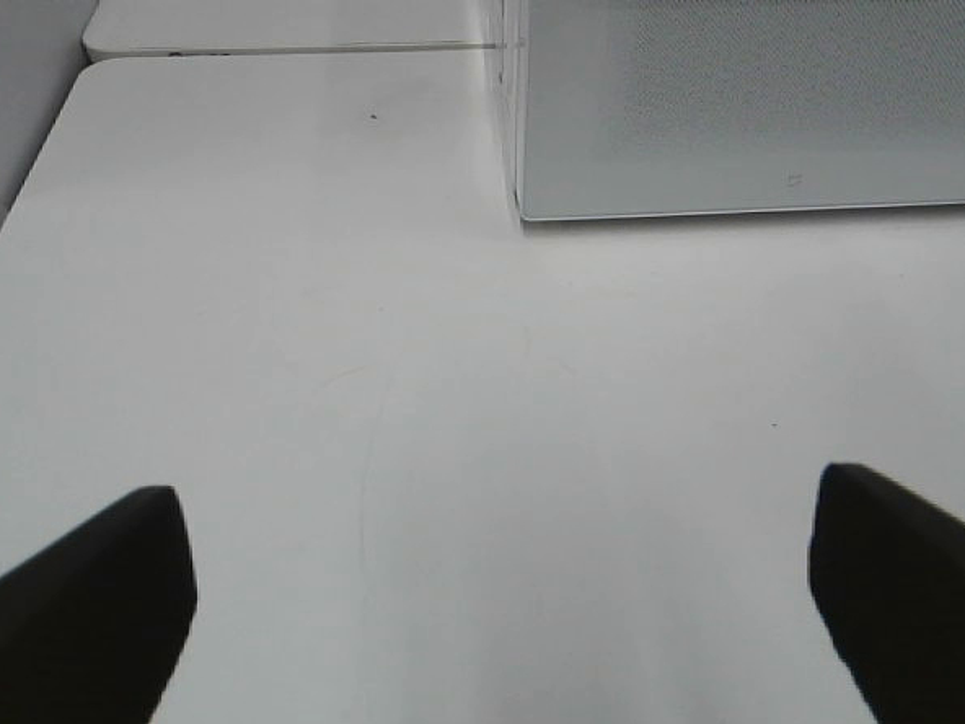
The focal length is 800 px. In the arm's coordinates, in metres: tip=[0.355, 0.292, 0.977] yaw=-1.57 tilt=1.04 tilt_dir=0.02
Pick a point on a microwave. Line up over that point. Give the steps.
Microwave: at (646, 106)
Going straight down, the gripper lands: below the picture
Gap right in the picture ≈ 0.083 m
Gap up in the picture ≈ 0.364 m
Picture right, in the arm's axes = (cos(yaw), sin(yaw)) = (cos(-1.57), sin(-1.57)) = (0.001, -1.000)
Picture up, in the arm's axes = (-sin(yaw), cos(yaw)) = (1.000, 0.001)
Move = gap right × picture right + gap up × picture up = 0.083 × (0.001, -1.000) + 0.364 × (1.000, 0.001) = (0.364, -0.083) m
Goal = tip + move = (0.355, 0.292) + (0.364, -0.083) = (0.719, 0.209) m
Distance to move = √(0.364² + (-0.083)²) = 0.373 m
Lined up to begin with (within 0.02 m)? 0.373 ≥ 0.02, so no
